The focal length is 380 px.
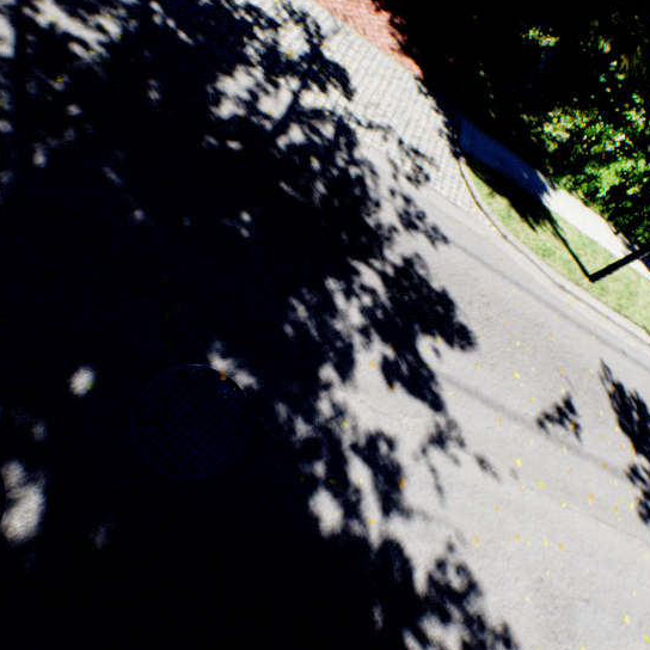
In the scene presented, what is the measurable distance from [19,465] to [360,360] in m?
3.62

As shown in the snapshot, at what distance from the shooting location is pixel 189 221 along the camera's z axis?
4.91 meters

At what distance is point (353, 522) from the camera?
4100 millimetres

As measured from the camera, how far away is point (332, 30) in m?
8.33

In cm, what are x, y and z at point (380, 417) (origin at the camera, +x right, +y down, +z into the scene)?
(71, 119, 479)

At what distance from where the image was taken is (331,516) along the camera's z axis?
4038mm

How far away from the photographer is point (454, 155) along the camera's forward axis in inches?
321

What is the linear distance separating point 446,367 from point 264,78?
5.69m

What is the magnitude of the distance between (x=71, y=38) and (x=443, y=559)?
824 cm

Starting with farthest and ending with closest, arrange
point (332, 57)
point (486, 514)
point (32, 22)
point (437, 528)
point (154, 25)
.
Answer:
point (332, 57)
point (154, 25)
point (32, 22)
point (486, 514)
point (437, 528)

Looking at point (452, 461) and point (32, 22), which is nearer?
point (452, 461)

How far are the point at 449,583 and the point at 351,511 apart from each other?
1446 mm

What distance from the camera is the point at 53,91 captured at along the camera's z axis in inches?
194

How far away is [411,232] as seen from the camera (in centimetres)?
658

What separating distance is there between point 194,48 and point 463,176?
534cm

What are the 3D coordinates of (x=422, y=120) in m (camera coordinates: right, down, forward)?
(2.06, -4.29, 8.21)

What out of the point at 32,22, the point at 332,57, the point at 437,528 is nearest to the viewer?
the point at 437,528

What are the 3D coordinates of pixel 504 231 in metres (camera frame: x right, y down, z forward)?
(3.59, -1.85, 7.64)

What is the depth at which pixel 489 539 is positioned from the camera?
467 centimetres

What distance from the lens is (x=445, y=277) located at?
21.1 feet

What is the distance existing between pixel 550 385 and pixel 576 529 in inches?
87.0

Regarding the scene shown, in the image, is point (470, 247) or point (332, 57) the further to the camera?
point (332, 57)

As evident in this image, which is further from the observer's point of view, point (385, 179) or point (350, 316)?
point (385, 179)
